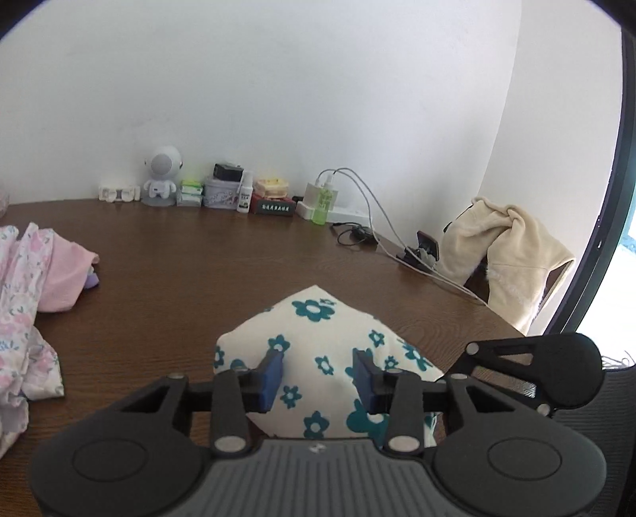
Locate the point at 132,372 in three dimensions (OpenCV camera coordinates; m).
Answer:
(-0.150, 0.067, 0.199)

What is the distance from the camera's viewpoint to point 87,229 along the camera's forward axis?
382 millimetres

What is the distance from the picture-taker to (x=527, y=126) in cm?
95.0

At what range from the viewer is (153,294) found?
0.972 feet

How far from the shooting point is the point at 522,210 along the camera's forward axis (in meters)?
0.780

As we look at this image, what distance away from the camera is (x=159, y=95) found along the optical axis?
482mm

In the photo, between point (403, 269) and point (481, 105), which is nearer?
point (403, 269)

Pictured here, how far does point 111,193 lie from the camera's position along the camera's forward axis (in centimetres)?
50.7

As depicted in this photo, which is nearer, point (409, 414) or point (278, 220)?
point (409, 414)

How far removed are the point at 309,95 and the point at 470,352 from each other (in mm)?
744

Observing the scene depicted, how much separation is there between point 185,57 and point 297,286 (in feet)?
1.900

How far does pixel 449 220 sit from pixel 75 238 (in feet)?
4.319

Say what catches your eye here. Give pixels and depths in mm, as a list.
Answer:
- robot figurine (161, 179): 547 mm
- beige fleece (513, 255): 760 mm
- brown wooden table (191, 271): 364 mm

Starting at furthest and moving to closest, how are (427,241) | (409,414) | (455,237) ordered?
1. (455,237)
2. (427,241)
3. (409,414)

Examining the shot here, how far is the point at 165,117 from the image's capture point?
20.44 inches

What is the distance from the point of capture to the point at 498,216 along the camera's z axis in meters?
0.840

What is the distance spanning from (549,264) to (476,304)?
440mm

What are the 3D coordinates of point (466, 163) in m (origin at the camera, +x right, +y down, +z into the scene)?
(0.638, -0.540, 1.081)
